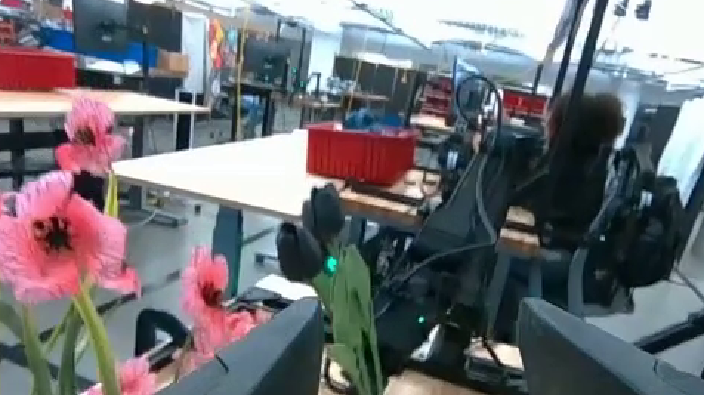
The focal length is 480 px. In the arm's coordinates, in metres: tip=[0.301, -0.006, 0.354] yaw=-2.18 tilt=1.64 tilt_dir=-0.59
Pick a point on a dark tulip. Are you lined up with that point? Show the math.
Dark tulip: pixel (296, 243)
Spot straight below the gripper: below the image
Gap right in the image: about -0.066 m
Gap up in the image: about 0.244 m
Image right, in the arm's axes = (cos(yaw), sin(yaw)) = (cos(-2.18), sin(-2.18)) = (-0.572, -0.820)
Image up, in the arm's axes = (-sin(yaw), cos(yaw)) = (0.820, -0.572)
Move = gap right * image right + gap up * image up = -0.066 * (-0.572, -0.820) + 0.244 * (0.820, -0.572) = (0.238, -0.085) m
Target = tip + move = (0.301, -0.006) + (0.238, -0.085) = (0.539, -0.091) m
Length of the move = sqrt(0.238^2 + (-0.085)^2) = 0.253 m
Lined up (within 0.02 m)? 0.253 >= 0.02, so no
